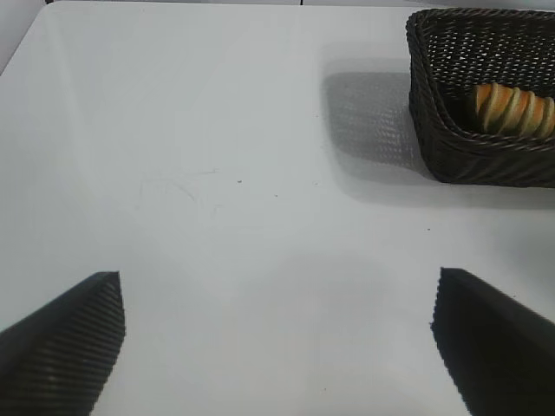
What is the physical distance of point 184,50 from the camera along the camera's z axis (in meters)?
0.586

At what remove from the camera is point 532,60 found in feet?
1.779

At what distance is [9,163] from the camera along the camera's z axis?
45.6 centimetres

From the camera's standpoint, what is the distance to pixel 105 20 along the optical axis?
2.035 ft

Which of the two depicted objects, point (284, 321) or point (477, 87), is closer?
point (284, 321)

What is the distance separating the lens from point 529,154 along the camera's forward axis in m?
0.397

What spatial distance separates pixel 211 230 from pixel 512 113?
0.333 meters

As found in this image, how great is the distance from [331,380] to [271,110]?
0.307 metres

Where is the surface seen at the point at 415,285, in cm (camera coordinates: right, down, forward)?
(11.5, 7.7, 39.0)

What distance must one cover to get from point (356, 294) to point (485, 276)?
118mm

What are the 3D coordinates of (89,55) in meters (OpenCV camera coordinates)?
(-0.245, -0.180, 0.572)

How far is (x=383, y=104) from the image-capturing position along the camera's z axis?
538 mm

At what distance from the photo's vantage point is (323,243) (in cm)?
41.4

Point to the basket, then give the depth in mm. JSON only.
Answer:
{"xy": [450, 129], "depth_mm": 396}

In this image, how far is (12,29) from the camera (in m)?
0.594

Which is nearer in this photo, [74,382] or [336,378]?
[74,382]

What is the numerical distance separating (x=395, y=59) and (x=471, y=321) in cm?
53.5

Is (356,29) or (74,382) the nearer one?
(74,382)
